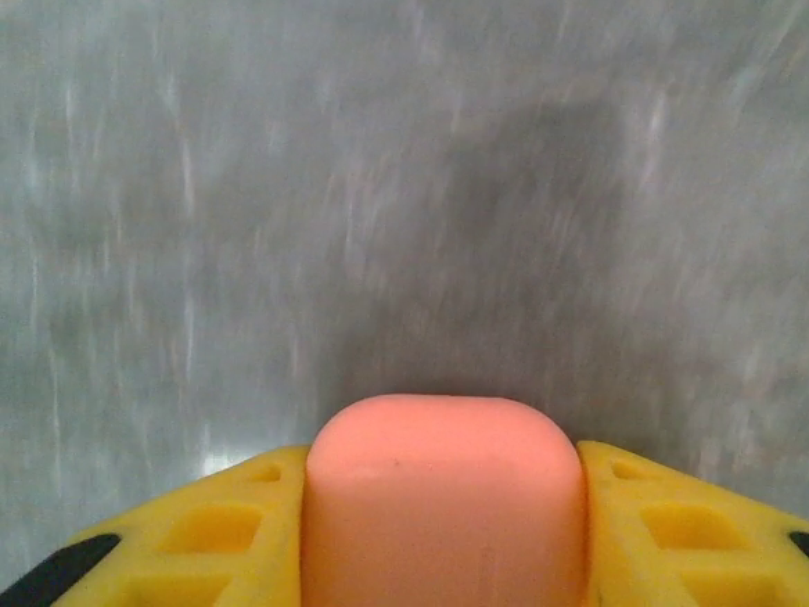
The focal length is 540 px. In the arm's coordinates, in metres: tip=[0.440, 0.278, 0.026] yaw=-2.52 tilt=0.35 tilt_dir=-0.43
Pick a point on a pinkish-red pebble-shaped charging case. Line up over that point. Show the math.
Pinkish-red pebble-shaped charging case: at (443, 476)
Going straight down, the gripper lands at: (451, 473)
Offset right in the image ≈ 0.002 m
Offset up in the image ≈ 0.010 m
Image right, in the arm's axes = (cos(yaw), sin(yaw)) = (cos(-2.52), sin(-2.52)) = (-0.813, -0.582)
Image up, in the arm's axes = (-sin(yaw), cos(yaw)) = (0.582, -0.813)
Move = offset right · image right + offset up · image up = 0.002 · (-0.813, -0.582) + 0.010 · (0.582, -0.813) = (0.004, -0.009) m
Goal = tip + move = (0.440, 0.278) + (0.004, -0.009) = (0.444, 0.269) m
Length of the move = √(0.004² + (-0.009)²) = 0.010 m
Lined up before moving (within 0.02 m)? 0.010 < 0.02, so yes
